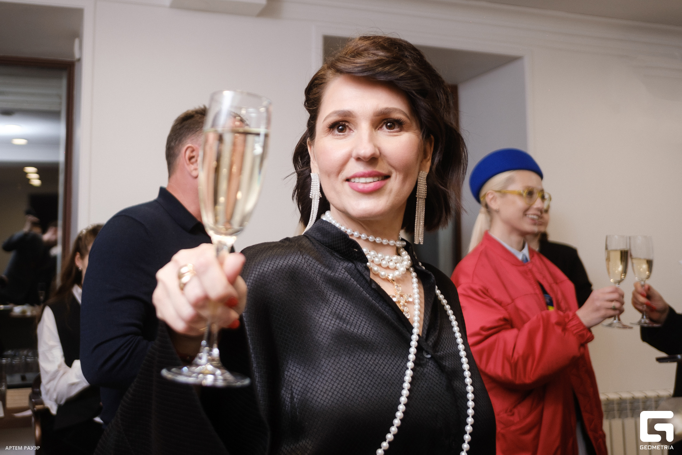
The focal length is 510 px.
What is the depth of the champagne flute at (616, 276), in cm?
123.0
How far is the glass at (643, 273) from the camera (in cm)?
123.0
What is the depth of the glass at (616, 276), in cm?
123.0
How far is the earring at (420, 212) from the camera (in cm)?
68.0
